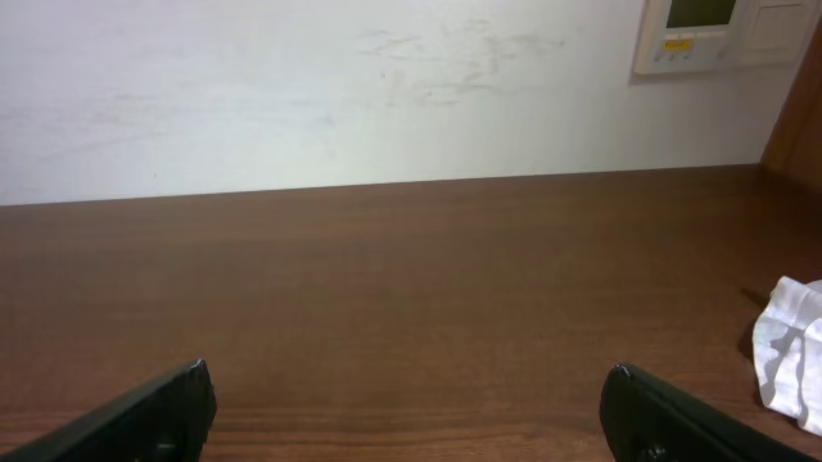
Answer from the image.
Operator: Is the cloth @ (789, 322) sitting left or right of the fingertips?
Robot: I'm going with right.
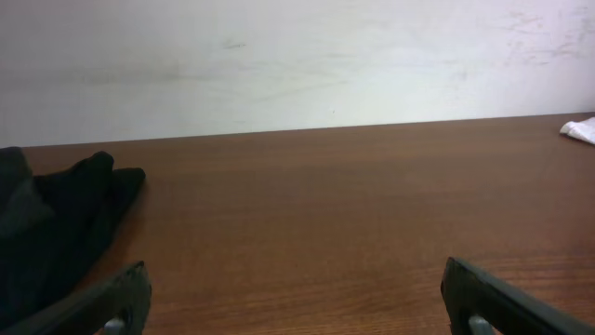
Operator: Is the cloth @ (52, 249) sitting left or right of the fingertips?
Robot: I'm going with left.
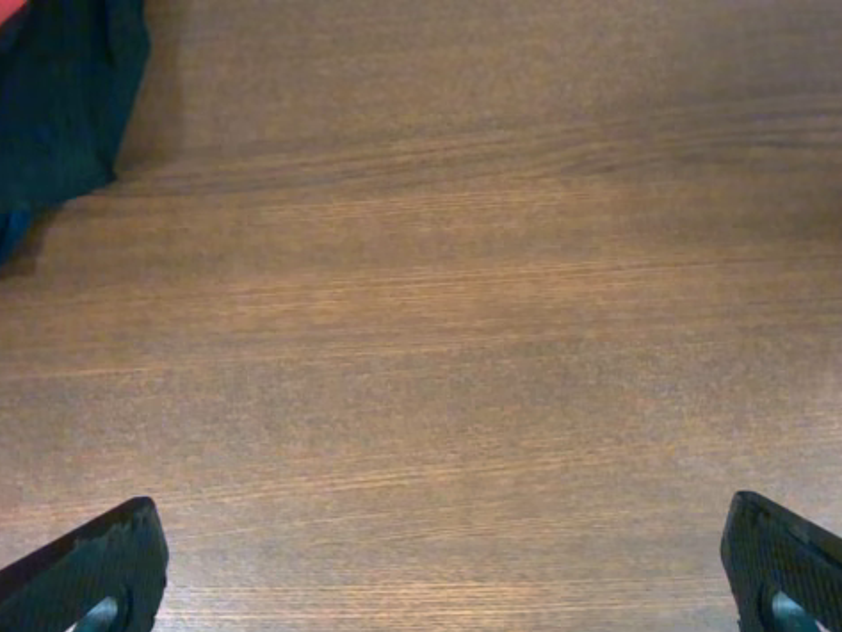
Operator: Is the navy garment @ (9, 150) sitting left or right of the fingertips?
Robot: I'm going with left.
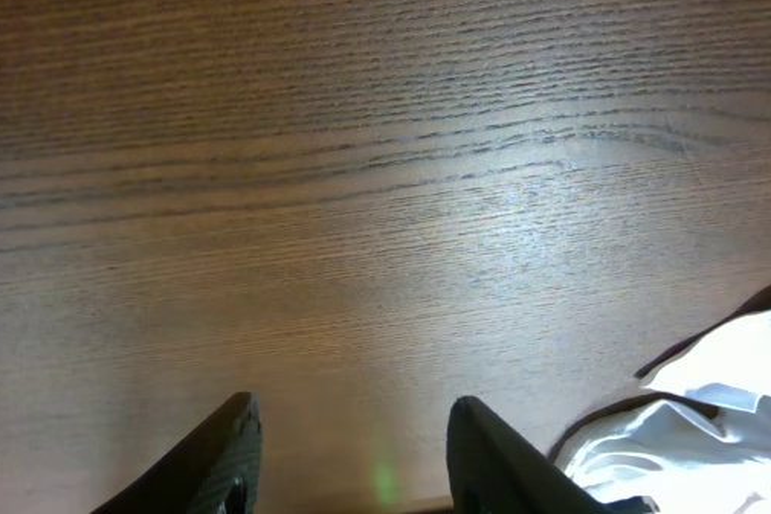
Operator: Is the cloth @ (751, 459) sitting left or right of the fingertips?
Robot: I'm going with right.
